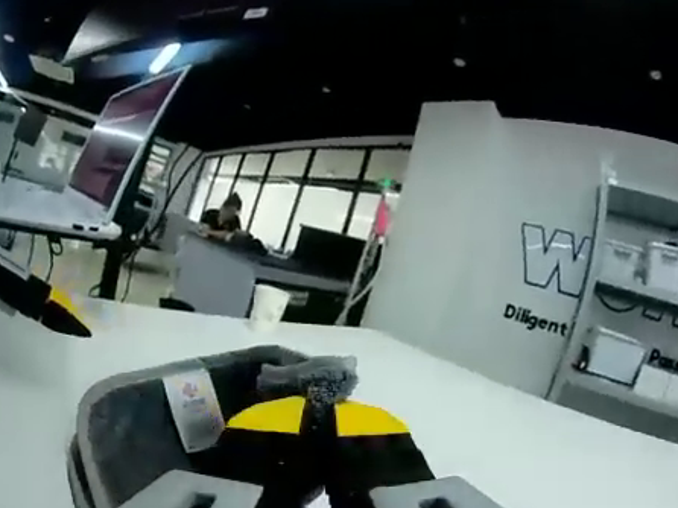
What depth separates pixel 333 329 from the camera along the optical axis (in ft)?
2.776

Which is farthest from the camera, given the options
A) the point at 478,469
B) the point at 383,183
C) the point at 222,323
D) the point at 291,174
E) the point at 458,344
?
the point at 291,174

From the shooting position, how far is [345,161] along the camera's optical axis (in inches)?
166.54

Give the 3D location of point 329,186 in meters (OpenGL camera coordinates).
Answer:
(-0.127, 0.925, -4.344)

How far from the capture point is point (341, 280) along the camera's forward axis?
290.4 cm

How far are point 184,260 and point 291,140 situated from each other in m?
3.013

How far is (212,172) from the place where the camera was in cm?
603.7

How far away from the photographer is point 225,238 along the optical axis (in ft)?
9.041

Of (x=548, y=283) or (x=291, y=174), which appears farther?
(x=291, y=174)

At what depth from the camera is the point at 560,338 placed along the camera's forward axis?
1.881 meters

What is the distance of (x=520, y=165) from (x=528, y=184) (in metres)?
0.188

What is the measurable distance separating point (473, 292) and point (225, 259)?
193.4cm

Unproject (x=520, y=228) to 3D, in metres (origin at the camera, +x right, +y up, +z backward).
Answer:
(1.439, 0.193, -2.248)

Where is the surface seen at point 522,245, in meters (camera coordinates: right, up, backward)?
(1.434, 0.062, -2.222)

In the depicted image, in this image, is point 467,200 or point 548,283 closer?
point 548,283

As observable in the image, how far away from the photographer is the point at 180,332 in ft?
1.496

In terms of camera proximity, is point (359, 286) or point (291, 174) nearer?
point (359, 286)

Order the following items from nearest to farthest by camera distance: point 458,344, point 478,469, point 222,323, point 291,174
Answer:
point 478,469 → point 222,323 → point 458,344 → point 291,174

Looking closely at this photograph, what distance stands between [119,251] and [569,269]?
2.571m

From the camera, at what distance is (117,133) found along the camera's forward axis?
0.419m

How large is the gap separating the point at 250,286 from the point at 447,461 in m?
1.927

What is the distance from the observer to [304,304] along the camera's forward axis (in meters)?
2.553

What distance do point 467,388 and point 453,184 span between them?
2.252m
